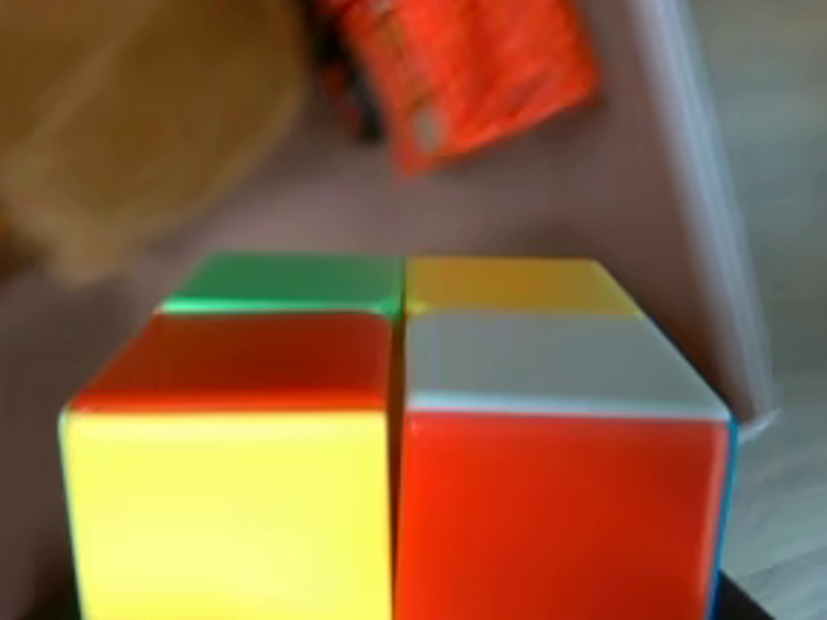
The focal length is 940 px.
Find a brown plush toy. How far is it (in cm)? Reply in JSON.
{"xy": [99, 73], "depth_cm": 20.0}
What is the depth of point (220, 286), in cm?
10.0
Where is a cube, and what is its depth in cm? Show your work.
Pixel: (226, 448)
Endpoints: (70, 507), (387, 507)
Span in pixels = 387 - 70 = 317 px
True span ~ 2.5 cm
Depth = focal length * true span / span in pixels = 940 * 2.5 / 317 = 7.4 cm
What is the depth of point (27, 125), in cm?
20.2
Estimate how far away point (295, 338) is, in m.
0.09
